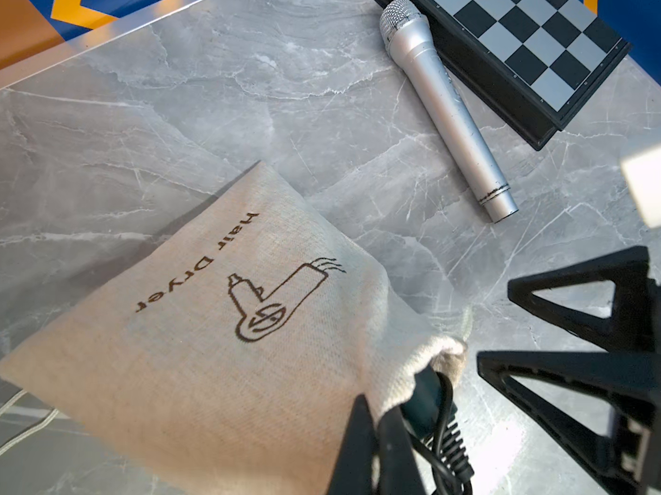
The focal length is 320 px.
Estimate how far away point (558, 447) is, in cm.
26.8
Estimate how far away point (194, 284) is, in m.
0.195
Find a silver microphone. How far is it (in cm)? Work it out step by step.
Pixel: (444, 111)
Opposite edges: (391, 2), (498, 221)
Apparent size = √((498 − 391)² + (221 − 2)²) = 244 px
True size ≈ 23.0 cm
Depth = focal length × true size ÷ apparent size = 320 × 23.0 ÷ 244 = 30.2 cm
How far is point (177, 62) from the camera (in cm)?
31.7
